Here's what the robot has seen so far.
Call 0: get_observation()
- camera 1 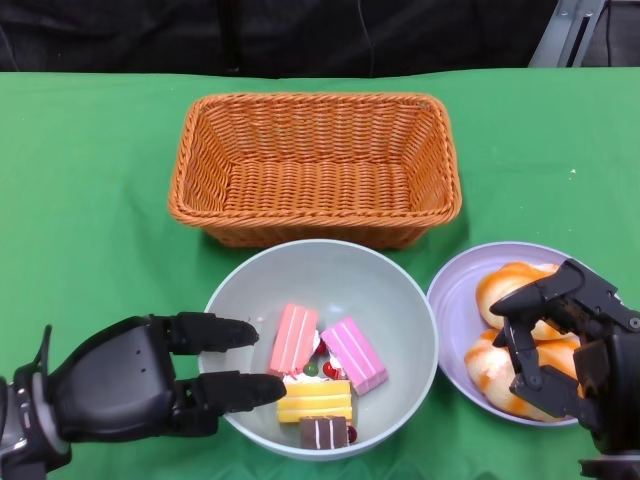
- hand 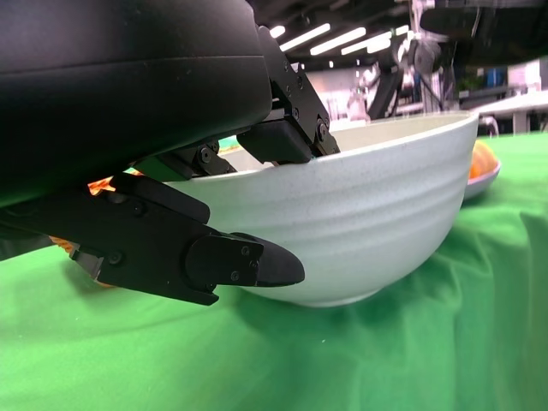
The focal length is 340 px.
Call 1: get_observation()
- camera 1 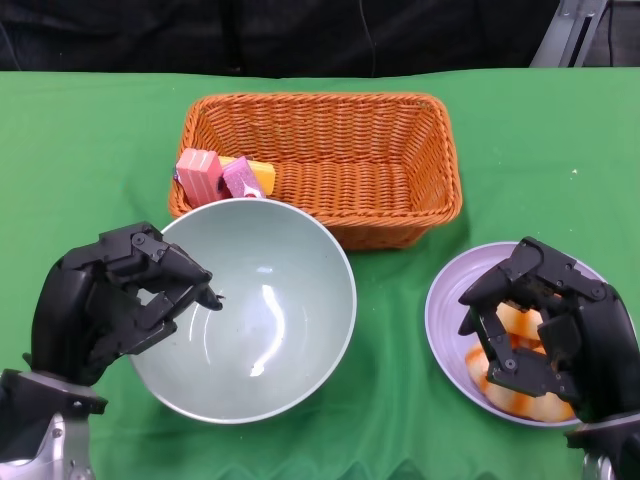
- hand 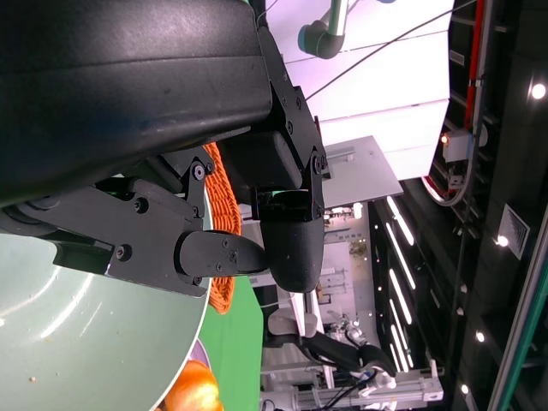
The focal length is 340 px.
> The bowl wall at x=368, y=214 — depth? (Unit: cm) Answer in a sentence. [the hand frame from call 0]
I'd say 15.5cm.
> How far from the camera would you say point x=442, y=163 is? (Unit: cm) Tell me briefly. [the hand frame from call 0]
Somewhere near 15.9cm.
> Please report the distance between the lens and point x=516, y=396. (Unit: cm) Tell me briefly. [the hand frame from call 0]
13.5cm or so.
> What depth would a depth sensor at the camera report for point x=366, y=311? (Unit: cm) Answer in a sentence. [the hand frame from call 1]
The camera is 583.1cm from point x=366, y=311.
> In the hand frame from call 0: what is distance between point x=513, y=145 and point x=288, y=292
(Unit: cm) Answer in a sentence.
I'd say 54.7cm.
